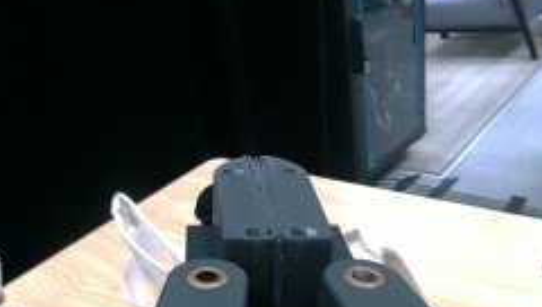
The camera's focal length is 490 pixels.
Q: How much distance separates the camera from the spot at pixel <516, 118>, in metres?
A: 2.389 m.
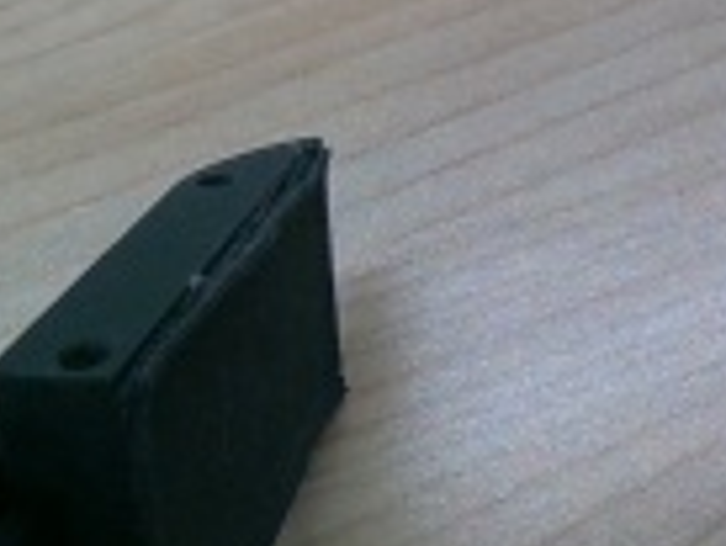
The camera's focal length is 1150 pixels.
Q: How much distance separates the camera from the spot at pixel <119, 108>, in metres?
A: 0.126 m.
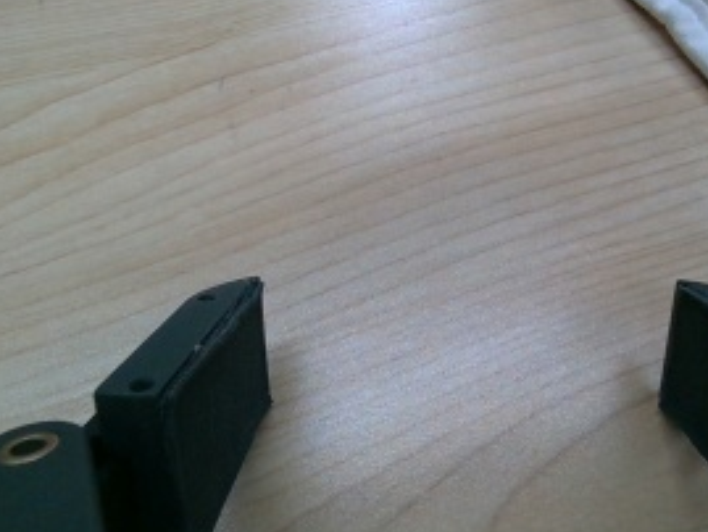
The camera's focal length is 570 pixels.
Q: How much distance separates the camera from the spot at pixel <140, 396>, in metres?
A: 0.063 m.
